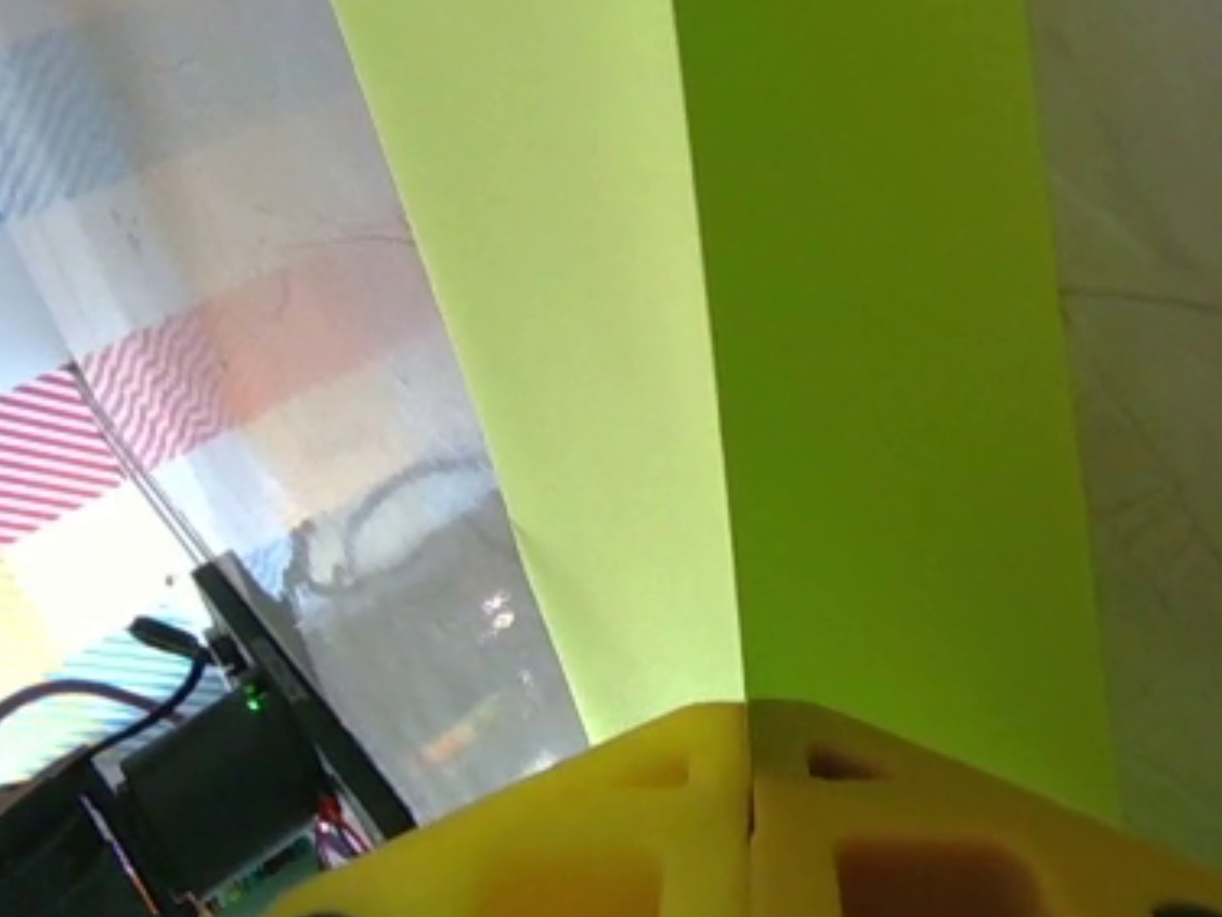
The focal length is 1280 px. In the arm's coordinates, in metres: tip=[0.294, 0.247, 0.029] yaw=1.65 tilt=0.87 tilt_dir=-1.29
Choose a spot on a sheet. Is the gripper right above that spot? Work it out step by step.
Sheet: pixel (778, 160)
Spot straight below the gripper: (930, 637)
Error right in the picture ≈ -0.001 m
Error up in the picture ≈ 0.048 m
Picture right, in the arm's axes = (cos(yaw), sin(yaw)) = (cos(1.65), sin(1.65)) = (-0.079, 0.997)
Picture up, in the arm's axes = (-sin(yaw), cos(yaw)) = (-0.997, -0.079)
Move = error right · picture right + error up · picture up = -0.001 · (-0.079, 0.997) + 0.048 · (-0.997, -0.079) = (-0.048, -0.005) m
Target = tip + move = (0.294, 0.247) + (-0.048, -0.005) = (0.246, 0.242) m
Distance to move = √((-0.048)² + (-0.005)²) = 0.048 m
Lined up (within 0.02 m)? 0.048 ≥ 0.02, so no
